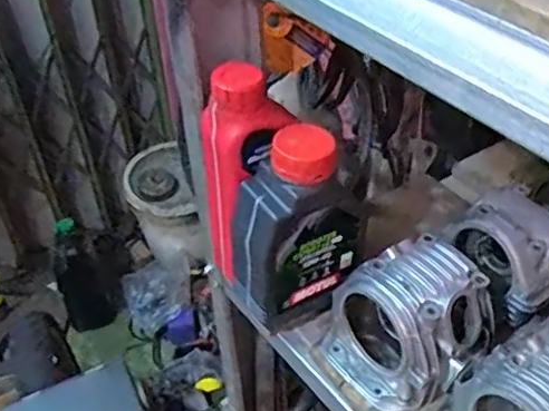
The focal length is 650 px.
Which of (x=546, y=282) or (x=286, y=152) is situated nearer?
(x=286, y=152)

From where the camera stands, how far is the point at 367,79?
0.661 meters

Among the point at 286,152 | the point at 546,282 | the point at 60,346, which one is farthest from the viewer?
the point at 60,346

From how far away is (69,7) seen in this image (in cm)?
171.6

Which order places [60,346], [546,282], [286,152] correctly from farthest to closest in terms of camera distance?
[60,346] → [546,282] → [286,152]

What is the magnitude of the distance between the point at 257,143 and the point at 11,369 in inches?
62.54

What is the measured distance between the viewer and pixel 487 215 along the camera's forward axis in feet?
2.025

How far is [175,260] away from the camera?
2.067 meters

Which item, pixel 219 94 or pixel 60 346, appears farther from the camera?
pixel 60 346

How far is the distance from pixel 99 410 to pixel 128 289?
63.9cm

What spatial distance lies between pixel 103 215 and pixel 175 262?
42.6 centimetres

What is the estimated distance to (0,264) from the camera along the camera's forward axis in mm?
2275

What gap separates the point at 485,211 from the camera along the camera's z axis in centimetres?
62.0

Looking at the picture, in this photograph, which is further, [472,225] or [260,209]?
[472,225]

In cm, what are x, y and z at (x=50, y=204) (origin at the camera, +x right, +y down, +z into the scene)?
(-70.6, 0.0, 222.3)

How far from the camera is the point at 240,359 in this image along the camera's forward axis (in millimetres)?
862

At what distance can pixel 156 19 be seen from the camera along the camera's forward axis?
1974 millimetres

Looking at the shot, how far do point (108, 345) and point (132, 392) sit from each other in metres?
0.595

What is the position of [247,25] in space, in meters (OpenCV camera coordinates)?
(-0.022, -0.165, 0.611)

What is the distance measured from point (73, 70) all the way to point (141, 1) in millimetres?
272

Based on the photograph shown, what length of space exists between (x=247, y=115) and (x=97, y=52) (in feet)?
4.803

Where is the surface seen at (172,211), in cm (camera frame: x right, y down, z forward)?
(-29.2, 1.9, 198.9)

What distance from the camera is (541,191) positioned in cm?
72.2
